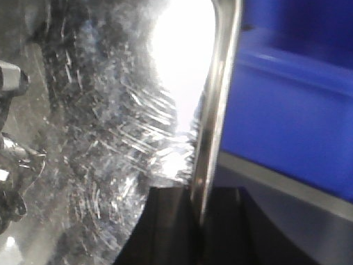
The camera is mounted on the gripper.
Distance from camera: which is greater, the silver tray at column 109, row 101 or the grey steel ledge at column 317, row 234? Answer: the grey steel ledge
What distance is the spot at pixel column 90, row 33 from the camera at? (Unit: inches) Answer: about 6.1 in
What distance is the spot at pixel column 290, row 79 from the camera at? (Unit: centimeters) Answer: about 27.4 cm
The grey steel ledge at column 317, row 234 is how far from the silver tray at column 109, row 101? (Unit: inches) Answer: about 12.0 in
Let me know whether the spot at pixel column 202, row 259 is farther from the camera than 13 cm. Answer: no
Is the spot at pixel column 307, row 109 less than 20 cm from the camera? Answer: no
